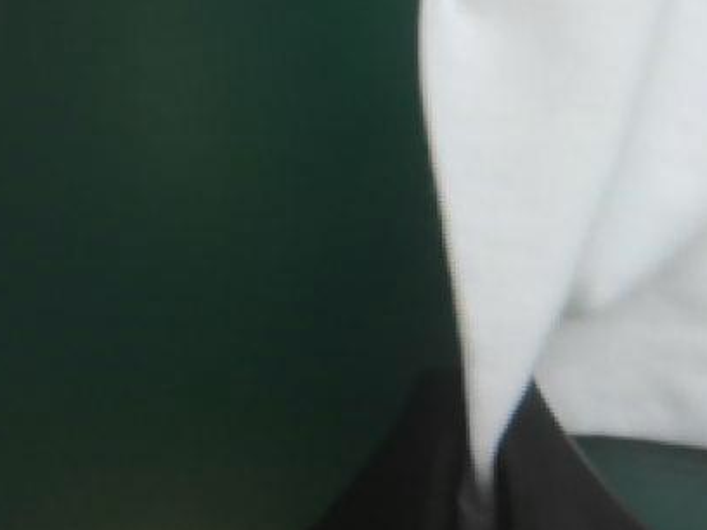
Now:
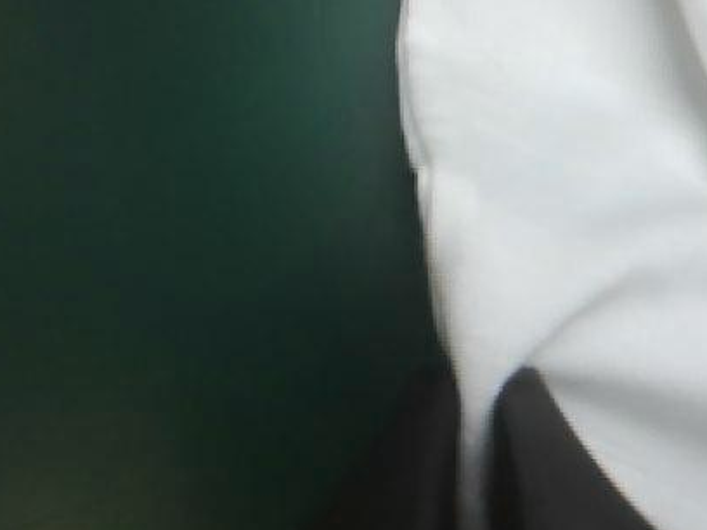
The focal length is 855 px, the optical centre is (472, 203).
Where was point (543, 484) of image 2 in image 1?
on the gripper
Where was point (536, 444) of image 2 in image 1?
on the gripper
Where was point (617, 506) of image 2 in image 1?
on the gripper
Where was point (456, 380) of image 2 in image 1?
on the gripper
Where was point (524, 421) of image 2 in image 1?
on the gripper
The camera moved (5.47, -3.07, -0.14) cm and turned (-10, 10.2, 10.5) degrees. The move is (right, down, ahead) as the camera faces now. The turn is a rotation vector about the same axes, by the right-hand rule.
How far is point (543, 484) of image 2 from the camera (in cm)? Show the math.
In image 1: it moves with the camera, so can't triangulate
Estimated depth ≈ 8.5 cm
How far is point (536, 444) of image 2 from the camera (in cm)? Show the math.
In image 1: it moves with the camera, so can't triangulate
Estimated depth ≈ 9.3 cm
